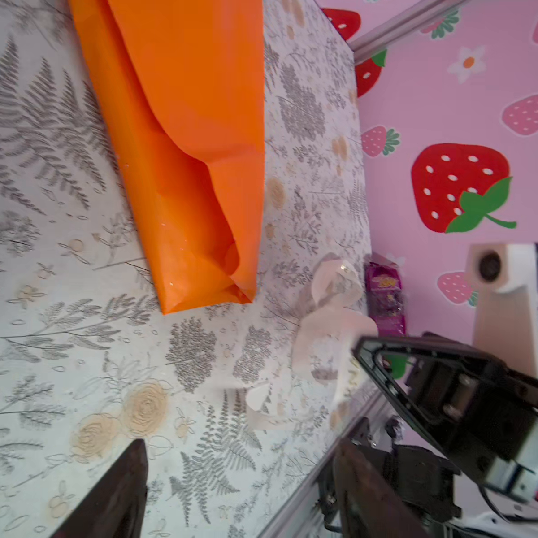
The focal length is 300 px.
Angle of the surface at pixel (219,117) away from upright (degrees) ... 84°
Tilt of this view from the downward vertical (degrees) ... 54°
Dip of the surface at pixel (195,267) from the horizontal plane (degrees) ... 22°
